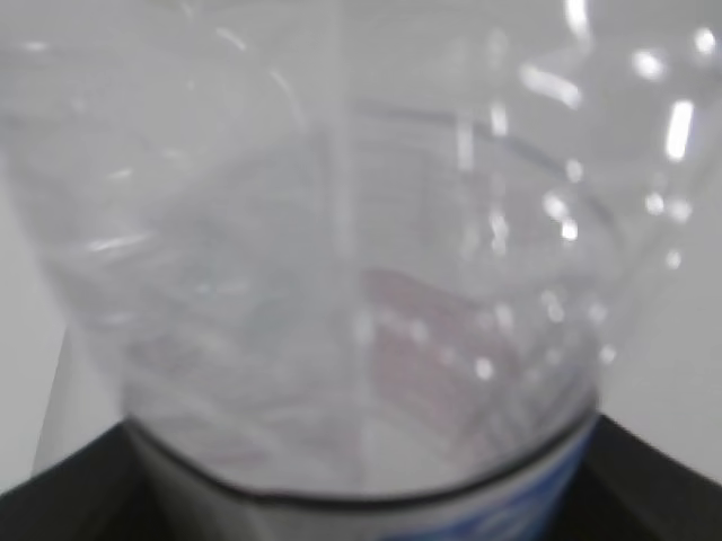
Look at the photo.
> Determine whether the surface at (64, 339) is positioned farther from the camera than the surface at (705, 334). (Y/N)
Y
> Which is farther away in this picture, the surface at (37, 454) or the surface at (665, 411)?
the surface at (37, 454)
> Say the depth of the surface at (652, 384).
around 11.8 inches
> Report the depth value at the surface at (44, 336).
around 18.7 inches
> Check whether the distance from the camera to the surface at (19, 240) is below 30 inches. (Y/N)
Y
